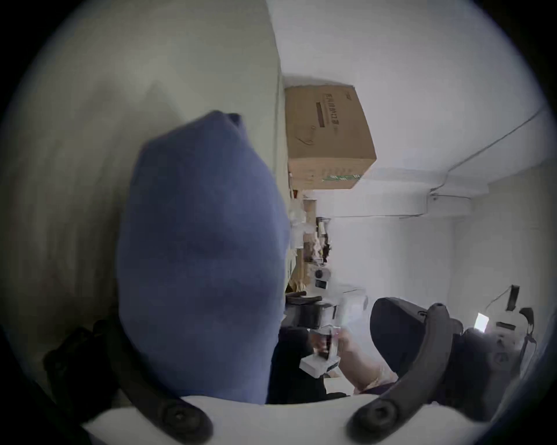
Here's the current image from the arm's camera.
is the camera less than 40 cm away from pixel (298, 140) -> No
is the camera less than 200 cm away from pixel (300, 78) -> Yes
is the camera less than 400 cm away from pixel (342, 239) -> Yes
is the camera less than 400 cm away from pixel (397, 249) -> Yes
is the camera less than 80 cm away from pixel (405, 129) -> No
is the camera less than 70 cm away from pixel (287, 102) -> No
